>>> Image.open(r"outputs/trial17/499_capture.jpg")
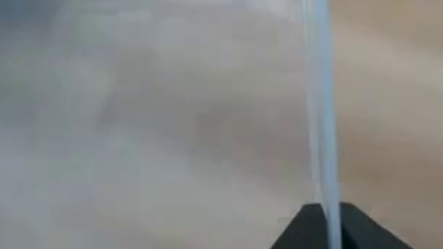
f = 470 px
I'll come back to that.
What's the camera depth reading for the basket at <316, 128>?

26.4 centimetres.

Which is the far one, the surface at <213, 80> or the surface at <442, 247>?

The surface at <213, 80>.

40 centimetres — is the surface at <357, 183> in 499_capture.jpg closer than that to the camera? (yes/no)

Yes.

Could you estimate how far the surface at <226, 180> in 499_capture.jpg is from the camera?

26.8 centimetres.

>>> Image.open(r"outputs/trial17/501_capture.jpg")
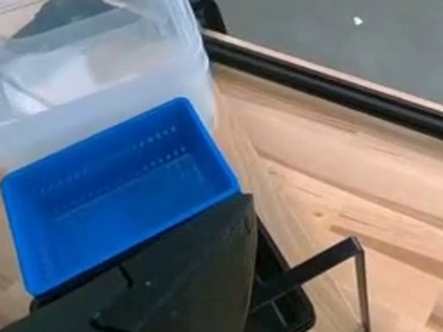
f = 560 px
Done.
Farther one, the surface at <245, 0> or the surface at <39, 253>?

The surface at <245, 0>.

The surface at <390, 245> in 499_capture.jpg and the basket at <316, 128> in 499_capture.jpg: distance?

19.0 centimetres.

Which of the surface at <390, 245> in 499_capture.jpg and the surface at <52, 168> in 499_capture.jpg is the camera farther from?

The surface at <52, 168> in 499_capture.jpg.

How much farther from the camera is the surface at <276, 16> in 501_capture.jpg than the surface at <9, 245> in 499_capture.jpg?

186.6 centimetres.

